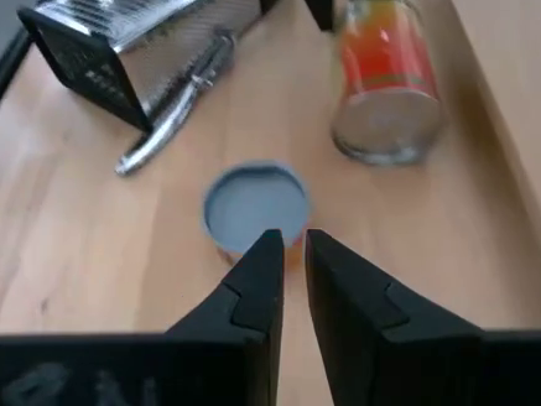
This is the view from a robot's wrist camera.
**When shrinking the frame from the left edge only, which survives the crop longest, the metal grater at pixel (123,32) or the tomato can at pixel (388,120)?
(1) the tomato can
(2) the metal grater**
(1)

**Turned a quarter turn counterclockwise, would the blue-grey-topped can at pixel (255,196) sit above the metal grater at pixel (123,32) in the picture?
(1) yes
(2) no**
(1)

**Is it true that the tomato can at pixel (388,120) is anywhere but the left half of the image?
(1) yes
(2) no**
(1)

